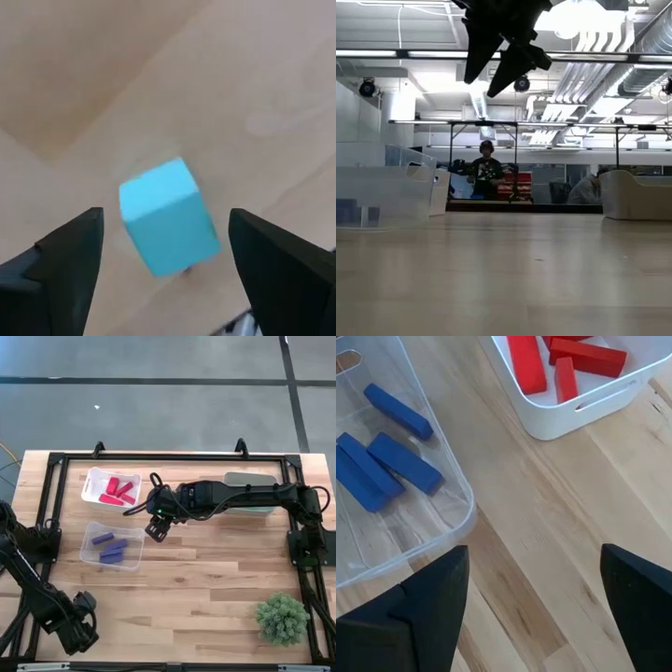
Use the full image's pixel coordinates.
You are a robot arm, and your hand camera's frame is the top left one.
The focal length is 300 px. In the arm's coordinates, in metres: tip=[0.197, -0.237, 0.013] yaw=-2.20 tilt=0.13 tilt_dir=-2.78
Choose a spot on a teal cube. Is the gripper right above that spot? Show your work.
Teal cube: at (170, 229)
Going straight down, the gripper lands at: (171, 221)
Offset right in the image ≈ 0.000 m
Offset up in the image ≈ -0.003 m
Image right, in the arm's axes = (cos(yaw), sin(yaw)) = (cos(-2.20), sin(-2.20)) = (-0.589, -0.808)
Image up, in the arm's axes = (-sin(yaw), cos(yaw)) = (0.808, -0.589)
Move = offset right × image right + offset up × image up = 0.000 × (-0.589, -0.808) + (-0.003) × (0.808, -0.589) = (-0.002, 0.002) m
Goal = tip + move = (0.197, -0.237) + (-0.002, 0.002) = (0.195, -0.235) m
Length of the move = √((-0.002)² + 0.002²) = 0.003 m
Lined up (within 0.02 m)? 0.003 < 0.02, so yes
